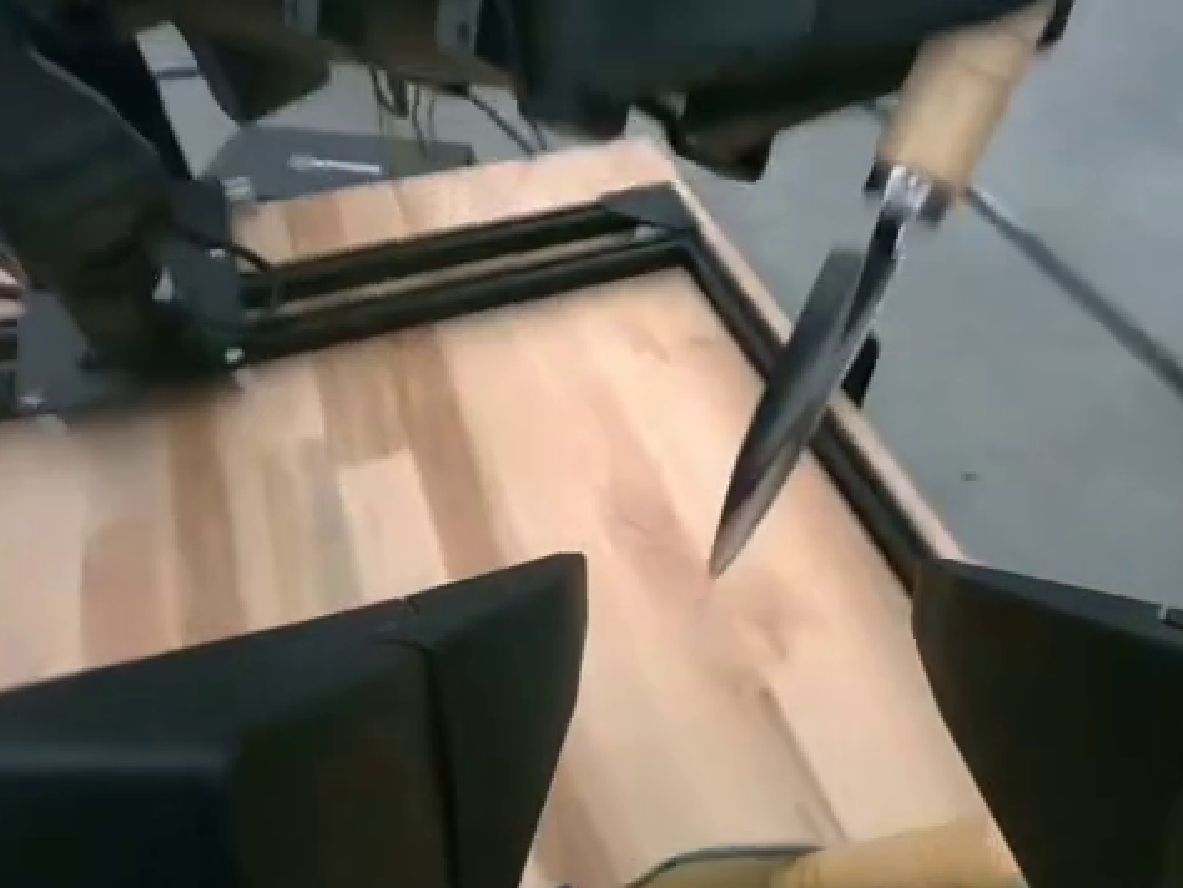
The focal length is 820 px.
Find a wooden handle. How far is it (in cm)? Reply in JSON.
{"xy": [972, 63], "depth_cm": 13.8}
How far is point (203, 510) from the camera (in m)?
0.446
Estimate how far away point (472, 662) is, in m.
0.063
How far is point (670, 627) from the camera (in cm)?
41.3
